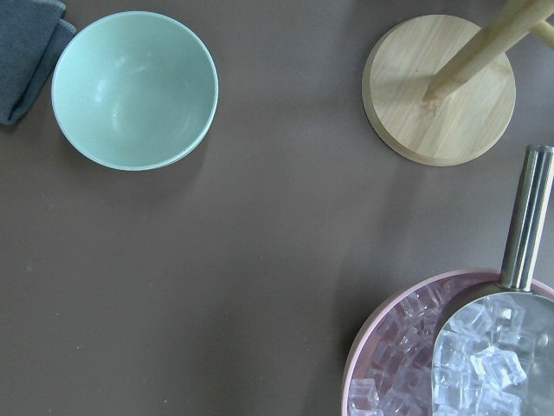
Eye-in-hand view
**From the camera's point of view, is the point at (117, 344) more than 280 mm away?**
yes

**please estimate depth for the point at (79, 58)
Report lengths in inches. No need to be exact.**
Estimated at 13 in.

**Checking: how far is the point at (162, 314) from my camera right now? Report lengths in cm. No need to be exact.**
I'd estimate 36 cm.

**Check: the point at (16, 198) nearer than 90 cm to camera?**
yes

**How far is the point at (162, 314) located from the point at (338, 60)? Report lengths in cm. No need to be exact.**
Best guess: 30 cm.

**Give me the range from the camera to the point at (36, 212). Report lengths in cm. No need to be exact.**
Approximately 37 cm.

